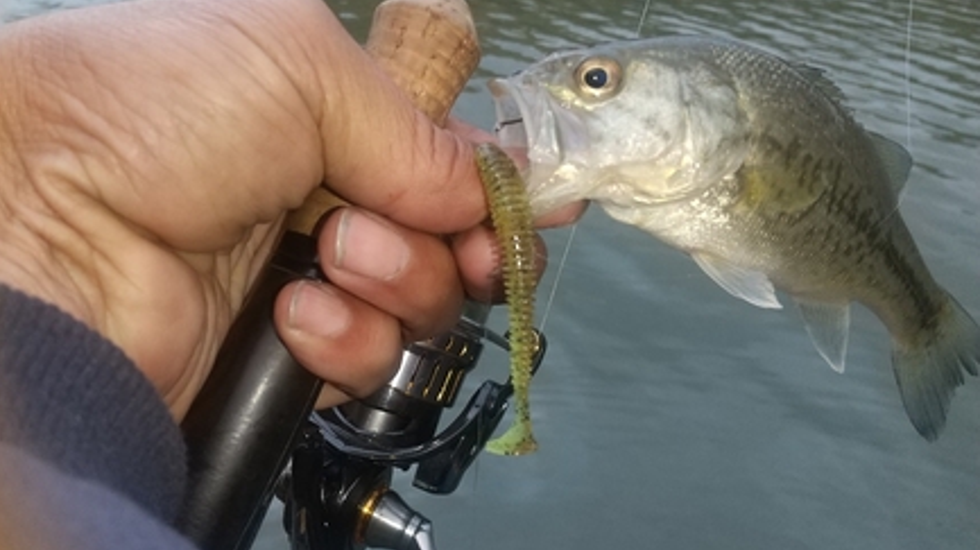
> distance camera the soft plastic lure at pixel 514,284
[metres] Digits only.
0.389
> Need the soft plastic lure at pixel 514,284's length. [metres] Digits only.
0.070
